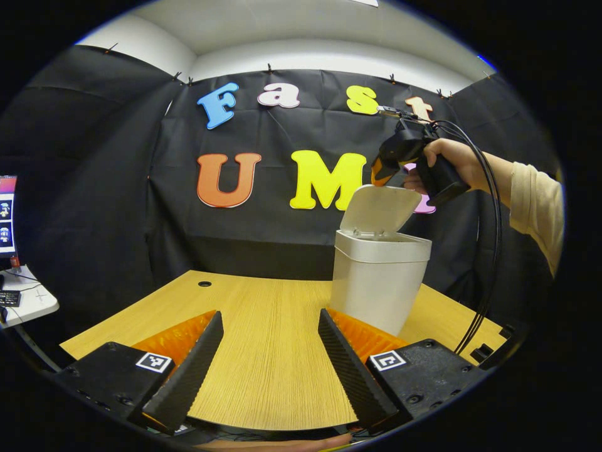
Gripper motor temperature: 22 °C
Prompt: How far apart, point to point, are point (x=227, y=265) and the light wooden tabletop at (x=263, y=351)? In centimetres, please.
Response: Approximately 52.9 centimetres.

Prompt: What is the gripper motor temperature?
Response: 22 °C

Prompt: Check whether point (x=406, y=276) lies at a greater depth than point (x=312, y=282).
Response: No.

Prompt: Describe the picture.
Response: A fisheye view past two gripper jaws shows a wooden table with a white bin, a person's hand holding a black device near it, and colourful letters on a black curtain behind.

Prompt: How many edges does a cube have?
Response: A cube has 12 edges.

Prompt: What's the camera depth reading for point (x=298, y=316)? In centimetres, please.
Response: Approximately 50.4 centimetres.

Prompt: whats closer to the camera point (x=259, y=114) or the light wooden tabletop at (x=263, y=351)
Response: The light wooden tabletop at (x=263, y=351).

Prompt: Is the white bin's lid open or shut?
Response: The white bin's lid is open.

